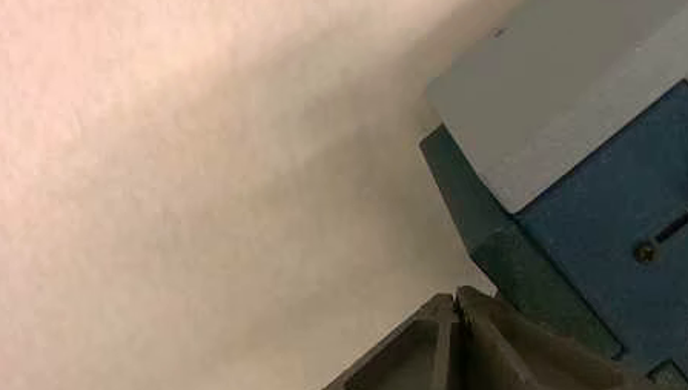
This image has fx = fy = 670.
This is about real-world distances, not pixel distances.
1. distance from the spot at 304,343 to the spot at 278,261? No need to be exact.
0.03 metres.
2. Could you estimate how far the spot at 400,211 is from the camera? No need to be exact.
0.21 metres.
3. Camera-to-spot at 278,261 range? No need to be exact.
0.21 metres.
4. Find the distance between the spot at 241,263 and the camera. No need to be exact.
0.21 metres.
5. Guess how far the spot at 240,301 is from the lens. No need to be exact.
0.22 metres.
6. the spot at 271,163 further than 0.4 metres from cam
No.
